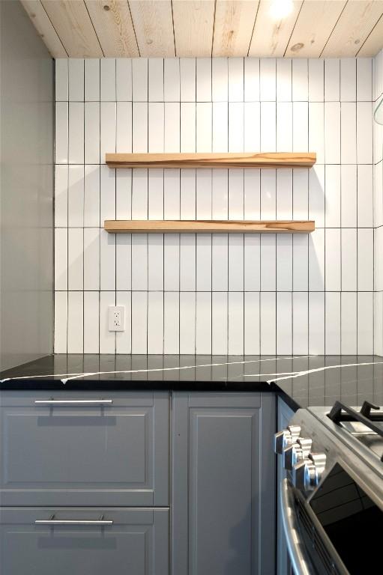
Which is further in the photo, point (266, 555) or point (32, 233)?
point (32, 233)

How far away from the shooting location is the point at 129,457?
4.50ft

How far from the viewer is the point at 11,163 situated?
1.61 m

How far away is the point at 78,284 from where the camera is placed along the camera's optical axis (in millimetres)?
1998

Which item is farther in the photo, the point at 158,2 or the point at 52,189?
the point at 52,189

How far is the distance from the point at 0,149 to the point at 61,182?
19.2 inches

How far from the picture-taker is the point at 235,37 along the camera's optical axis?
1843 millimetres

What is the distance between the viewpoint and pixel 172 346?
1975 mm

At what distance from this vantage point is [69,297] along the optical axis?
2002mm

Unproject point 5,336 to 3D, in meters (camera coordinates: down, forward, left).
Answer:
(0.18, 1.56, 0.67)

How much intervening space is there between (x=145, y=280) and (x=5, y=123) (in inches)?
32.8

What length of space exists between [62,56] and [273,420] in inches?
71.7

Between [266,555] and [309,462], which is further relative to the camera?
[266,555]

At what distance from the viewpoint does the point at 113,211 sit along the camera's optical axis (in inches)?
78.5

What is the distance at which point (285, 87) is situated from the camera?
2.00m

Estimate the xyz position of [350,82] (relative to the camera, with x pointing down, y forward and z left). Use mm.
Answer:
(-939, 2002, -728)

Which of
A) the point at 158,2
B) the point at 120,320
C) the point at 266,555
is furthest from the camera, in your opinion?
the point at 120,320

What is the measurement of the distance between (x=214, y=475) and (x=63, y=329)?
99 cm

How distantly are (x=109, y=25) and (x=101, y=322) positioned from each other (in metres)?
1.25

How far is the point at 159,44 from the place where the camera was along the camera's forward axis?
6.23 ft

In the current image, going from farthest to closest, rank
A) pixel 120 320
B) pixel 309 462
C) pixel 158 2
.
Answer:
pixel 120 320
pixel 158 2
pixel 309 462

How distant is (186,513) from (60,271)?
1163 mm

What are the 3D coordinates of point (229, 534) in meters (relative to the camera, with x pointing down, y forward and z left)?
(0.77, 1.36, -0.12)
